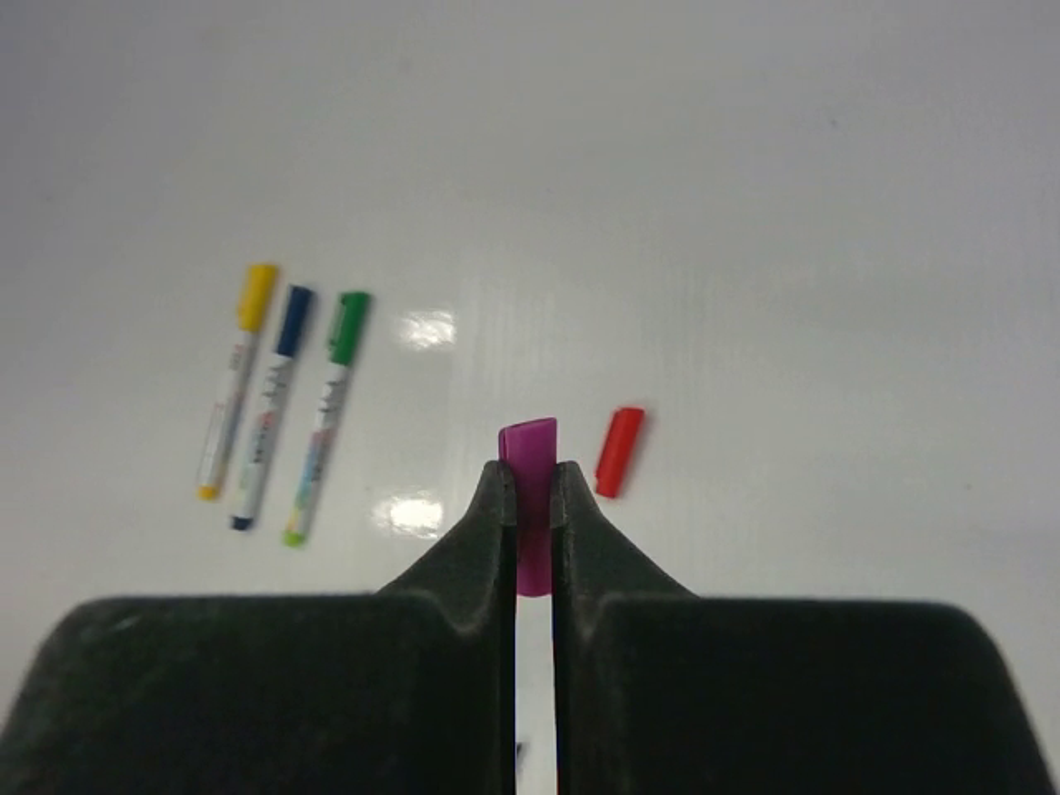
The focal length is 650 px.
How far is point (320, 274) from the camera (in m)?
0.390
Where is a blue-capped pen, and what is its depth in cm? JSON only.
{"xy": [300, 297], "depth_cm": 38.7}
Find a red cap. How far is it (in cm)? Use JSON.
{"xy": [620, 443], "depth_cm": 29.4}
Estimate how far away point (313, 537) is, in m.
0.356
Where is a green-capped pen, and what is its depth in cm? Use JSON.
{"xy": [351, 310], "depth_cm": 37.3}
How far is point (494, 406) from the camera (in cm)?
33.0
